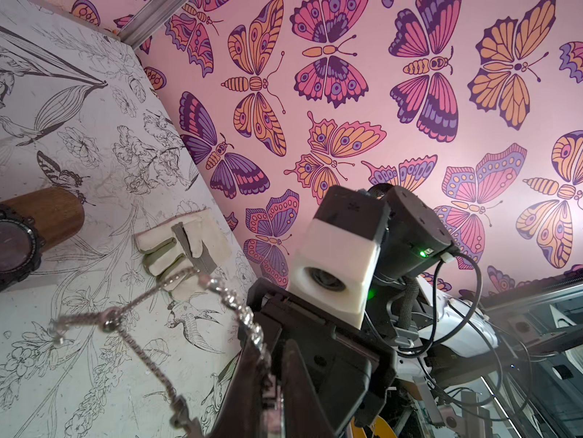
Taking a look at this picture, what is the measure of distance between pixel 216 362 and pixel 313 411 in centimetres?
46.0

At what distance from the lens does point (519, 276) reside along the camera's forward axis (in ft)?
2.152

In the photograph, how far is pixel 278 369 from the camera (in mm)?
80

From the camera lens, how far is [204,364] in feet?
1.390

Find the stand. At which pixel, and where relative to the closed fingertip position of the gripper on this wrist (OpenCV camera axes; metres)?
(53,214), offset (-0.218, -0.053, 0.119)

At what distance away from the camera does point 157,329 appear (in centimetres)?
36.4

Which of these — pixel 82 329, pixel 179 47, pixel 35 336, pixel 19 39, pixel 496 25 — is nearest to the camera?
pixel 35 336

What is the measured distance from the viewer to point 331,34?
0.553 meters

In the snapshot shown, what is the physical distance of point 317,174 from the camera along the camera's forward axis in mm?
652

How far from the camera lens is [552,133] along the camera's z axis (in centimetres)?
55.4

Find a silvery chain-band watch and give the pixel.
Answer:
[110,320]

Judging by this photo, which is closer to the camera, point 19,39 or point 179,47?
point 19,39

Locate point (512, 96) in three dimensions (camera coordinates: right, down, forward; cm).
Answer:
(45.8, -24.0, 54.4)

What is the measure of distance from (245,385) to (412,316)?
249 mm

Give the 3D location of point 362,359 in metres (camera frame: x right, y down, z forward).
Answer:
(0.040, 0.076, 0.146)

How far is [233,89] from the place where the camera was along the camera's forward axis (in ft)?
2.022

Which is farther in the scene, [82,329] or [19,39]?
[19,39]

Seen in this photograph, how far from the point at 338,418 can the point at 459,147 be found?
63.2 cm

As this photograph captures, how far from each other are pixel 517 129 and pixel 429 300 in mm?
486
